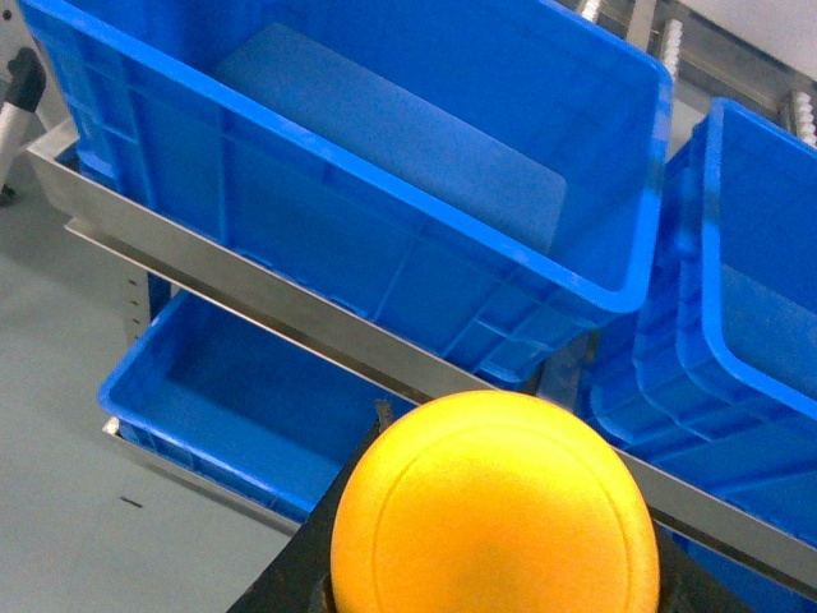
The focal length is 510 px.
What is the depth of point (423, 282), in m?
0.348
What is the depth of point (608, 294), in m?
0.306
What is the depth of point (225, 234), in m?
0.385
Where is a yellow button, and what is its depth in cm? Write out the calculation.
Position in the image: (497, 505)
Edges: (340, 501), (644, 501)
Size in pixels = 644 - 340 = 304 px
Physical size ≈ 4.0 cm
Distance from the camera = focal length * physical size / size in pixels = 510 * 4.0 / 304 = 6.7 cm
